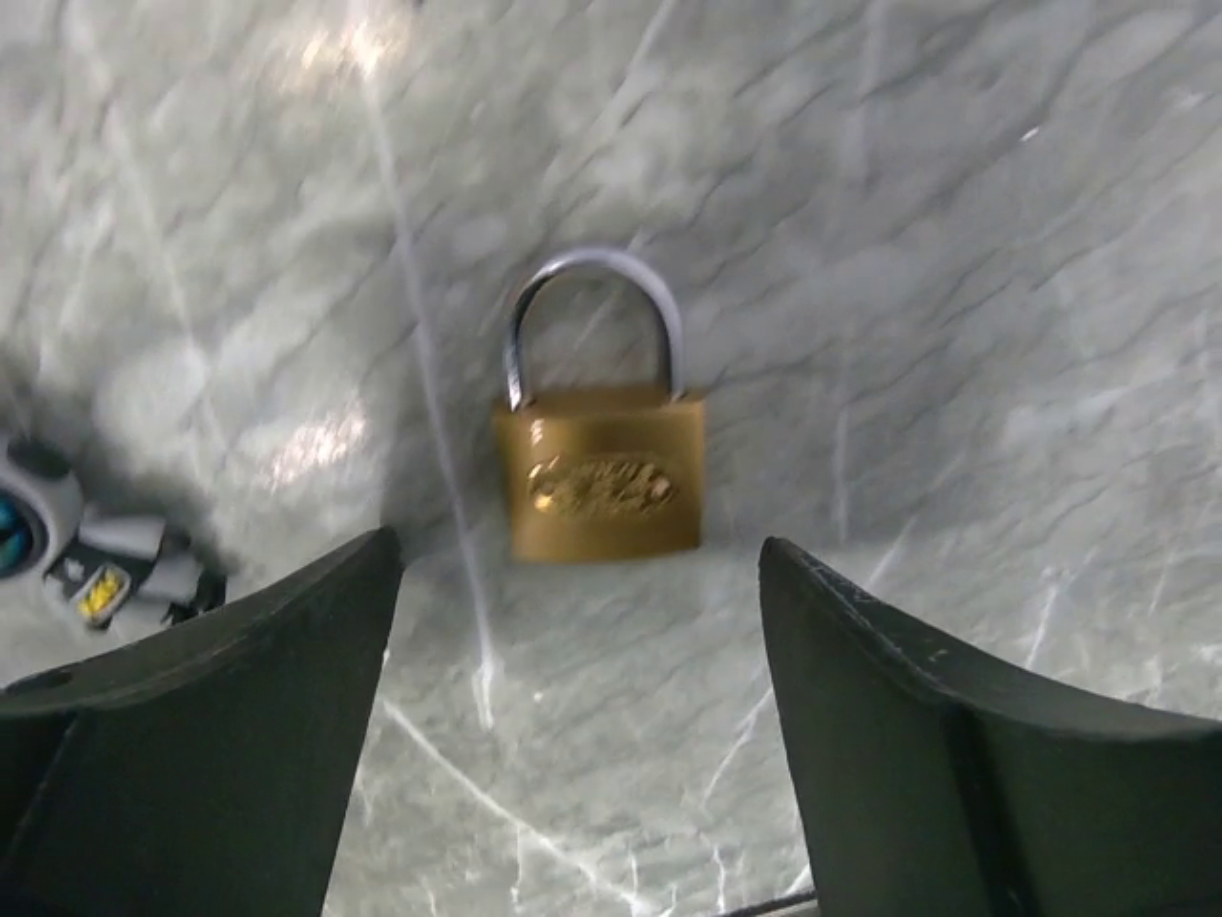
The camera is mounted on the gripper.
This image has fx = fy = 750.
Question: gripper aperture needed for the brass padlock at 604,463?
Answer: 38mm.

